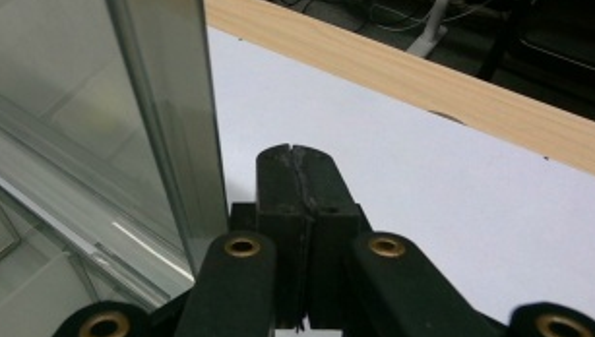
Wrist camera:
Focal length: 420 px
3D dist the surface at (367,188) to the surface at (477,210): 53 mm
camera depth of the surface at (10,171): 141 mm
line length the surface at (330,4) to the surface at (10,171): 1747 mm
depth at the surface at (330,4): 1734 mm
